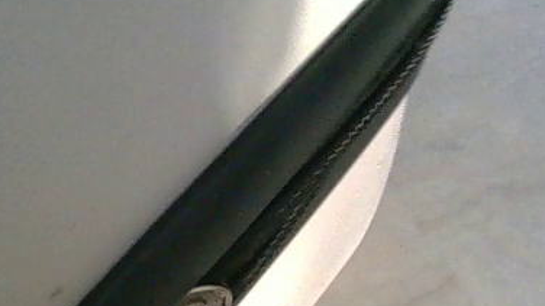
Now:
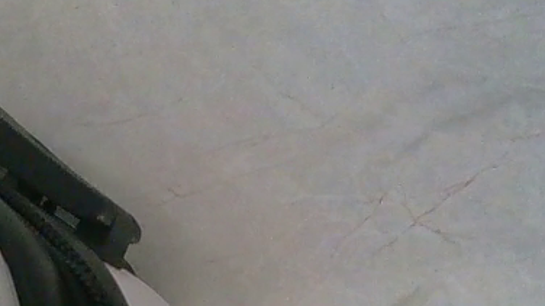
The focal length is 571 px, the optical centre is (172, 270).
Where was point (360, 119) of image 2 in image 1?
out of view
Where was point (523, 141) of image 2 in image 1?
out of view
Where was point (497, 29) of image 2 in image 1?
out of view
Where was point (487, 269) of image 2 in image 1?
out of view
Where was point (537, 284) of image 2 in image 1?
out of view
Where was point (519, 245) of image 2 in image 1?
out of view
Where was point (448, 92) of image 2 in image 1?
out of view
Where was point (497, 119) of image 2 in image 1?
out of view
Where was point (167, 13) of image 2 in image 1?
out of view
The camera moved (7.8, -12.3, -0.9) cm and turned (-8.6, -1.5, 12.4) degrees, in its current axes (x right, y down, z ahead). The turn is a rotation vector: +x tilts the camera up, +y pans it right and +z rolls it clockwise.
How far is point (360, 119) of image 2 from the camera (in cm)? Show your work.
In image 1: out of view, so can't triangulate
Depth ≈ 19.6 cm
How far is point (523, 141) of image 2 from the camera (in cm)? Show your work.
In image 1: out of view, so can't triangulate
Depth ≈ 17.4 cm
